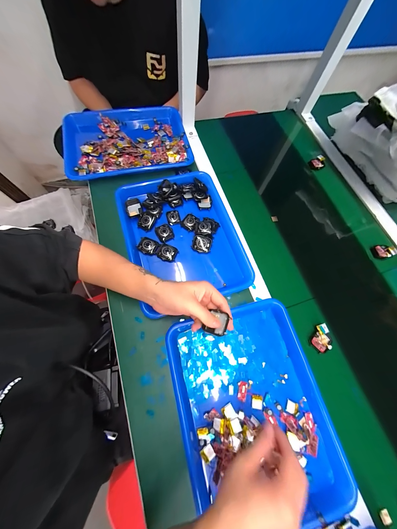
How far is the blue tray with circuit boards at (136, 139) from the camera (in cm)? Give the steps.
Endpoints: (62, 151), (185, 134)
Actual size ≈ 35.7 cm
Size in the image = √((185 − 62)² + (151 − 134)²) = 124 px
Focal length ≈ 180 px
Distance = focal length × actual size ÷ size in the image = 180 × 35.7 ÷ 124 = 51.8 cm
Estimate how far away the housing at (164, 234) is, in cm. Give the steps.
Endpoints: (160, 225), (169, 241)
Actual size ≈ 4.3 cm
Size in the image = √((169 − 160)² + (241 − 225)²) = 18 px
Distance = focal length × actual size ÷ size in the image = 180 × 4.3 ÷ 18 = 43.0 cm
